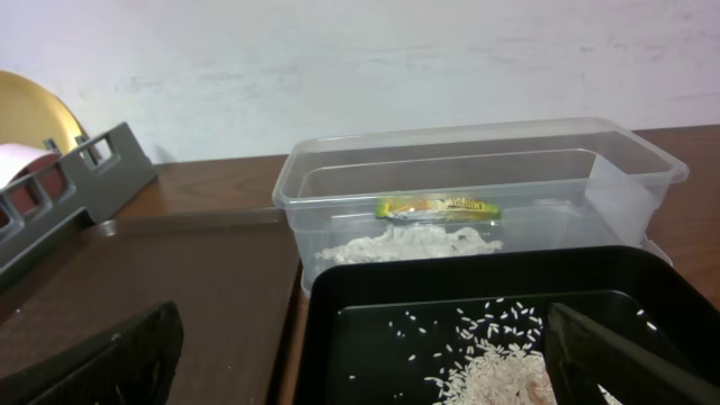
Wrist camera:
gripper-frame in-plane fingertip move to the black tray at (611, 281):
right: 8.3 inches, down: 4.6 inches
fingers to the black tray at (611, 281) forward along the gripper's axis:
7.0 inches
